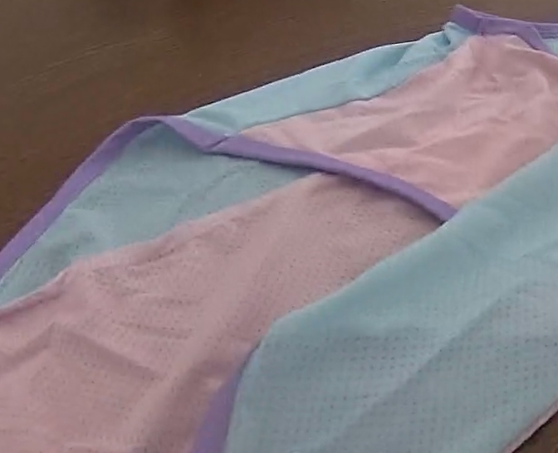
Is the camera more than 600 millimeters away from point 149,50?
nope
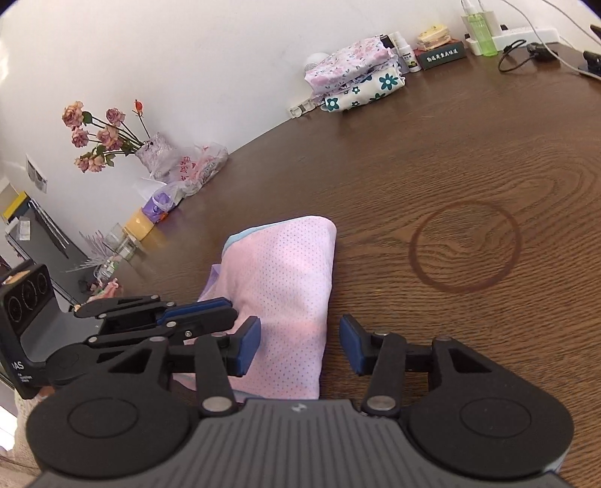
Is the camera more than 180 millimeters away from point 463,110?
yep
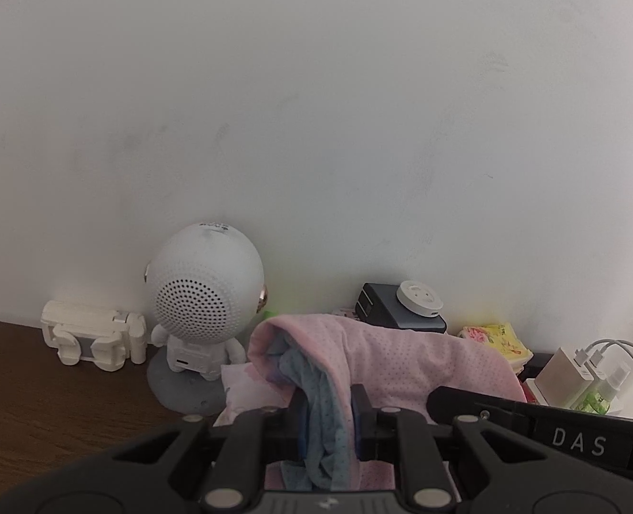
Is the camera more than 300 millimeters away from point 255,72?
nope
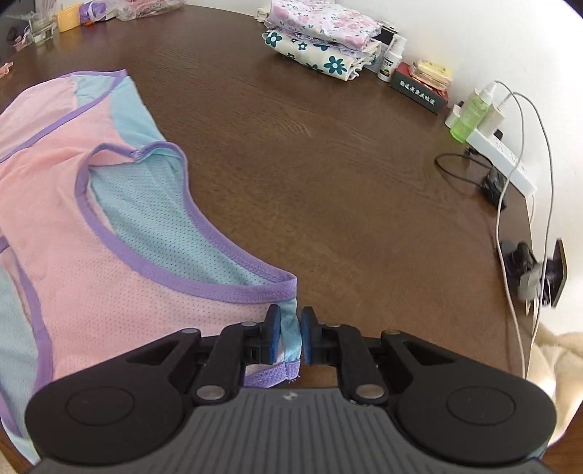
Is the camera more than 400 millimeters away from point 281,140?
nope
